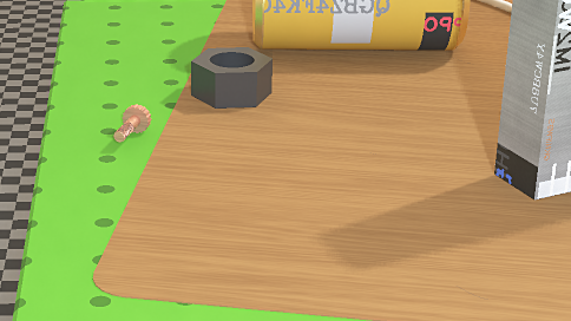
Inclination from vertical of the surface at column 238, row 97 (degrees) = 0
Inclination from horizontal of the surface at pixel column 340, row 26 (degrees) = 73
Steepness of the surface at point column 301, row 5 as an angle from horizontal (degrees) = 84
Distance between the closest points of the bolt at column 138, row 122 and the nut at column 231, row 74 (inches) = 1.7
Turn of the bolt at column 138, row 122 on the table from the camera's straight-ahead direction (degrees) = 15
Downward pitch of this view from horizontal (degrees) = 25
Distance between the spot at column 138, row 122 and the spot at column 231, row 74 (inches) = 2.4
